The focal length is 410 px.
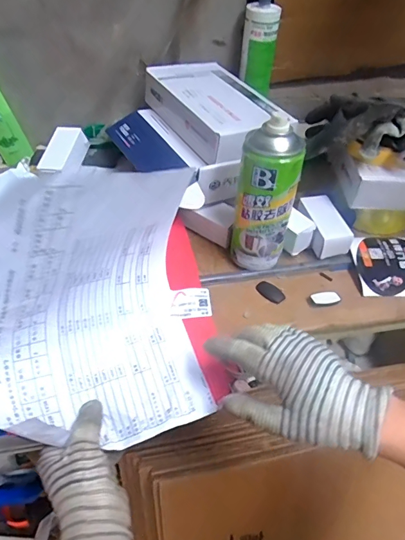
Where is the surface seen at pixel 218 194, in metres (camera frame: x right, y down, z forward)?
(0.020, -0.098, 0.535)

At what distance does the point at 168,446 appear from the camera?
51.7cm

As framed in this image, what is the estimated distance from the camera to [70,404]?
0.390 meters

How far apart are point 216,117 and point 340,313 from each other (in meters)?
0.281

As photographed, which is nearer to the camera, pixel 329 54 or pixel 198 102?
pixel 198 102

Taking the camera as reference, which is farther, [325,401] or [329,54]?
[329,54]

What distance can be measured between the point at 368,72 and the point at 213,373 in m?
0.657

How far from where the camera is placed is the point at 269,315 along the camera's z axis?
0.482 m

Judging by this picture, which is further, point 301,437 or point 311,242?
point 311,242

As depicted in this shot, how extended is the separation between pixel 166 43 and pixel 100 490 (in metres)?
0.567

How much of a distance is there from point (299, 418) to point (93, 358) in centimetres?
20.7

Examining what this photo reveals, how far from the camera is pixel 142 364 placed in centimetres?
41.6

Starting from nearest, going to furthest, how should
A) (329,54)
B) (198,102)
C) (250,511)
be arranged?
1. (198,102)
2. (329,54)
3. (250,511)

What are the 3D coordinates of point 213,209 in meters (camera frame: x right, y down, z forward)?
(0.014, -0.078, 0.539)

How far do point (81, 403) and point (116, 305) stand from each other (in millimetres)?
103

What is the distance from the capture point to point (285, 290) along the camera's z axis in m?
0.508

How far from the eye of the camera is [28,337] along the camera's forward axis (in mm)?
383

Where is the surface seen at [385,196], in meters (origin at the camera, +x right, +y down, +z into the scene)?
(0.233, -0.094, 0.528)

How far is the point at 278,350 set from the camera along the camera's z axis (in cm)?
34.6

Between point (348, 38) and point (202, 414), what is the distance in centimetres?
71.8

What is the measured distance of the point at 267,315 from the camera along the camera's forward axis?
0.483m

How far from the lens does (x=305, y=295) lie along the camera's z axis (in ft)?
1.660

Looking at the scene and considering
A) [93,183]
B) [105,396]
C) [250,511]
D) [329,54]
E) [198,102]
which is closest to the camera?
[93,183]
